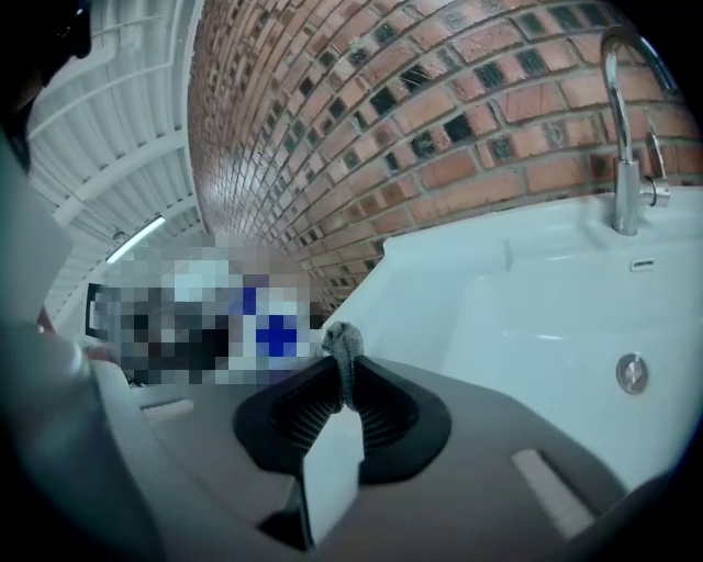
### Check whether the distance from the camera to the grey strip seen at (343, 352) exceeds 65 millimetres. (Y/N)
Y

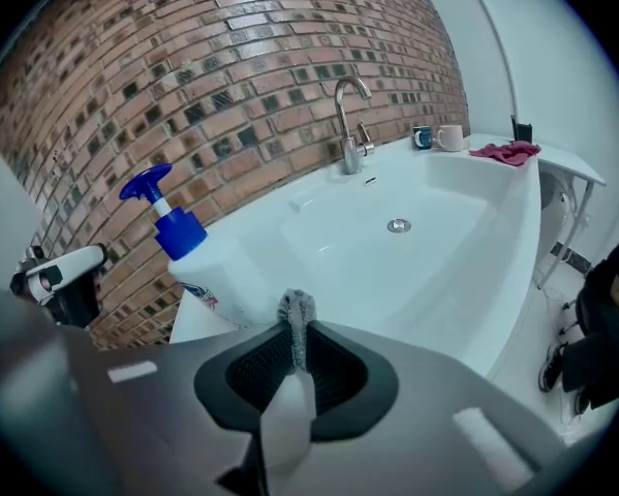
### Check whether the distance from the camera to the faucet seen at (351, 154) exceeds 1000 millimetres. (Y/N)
N

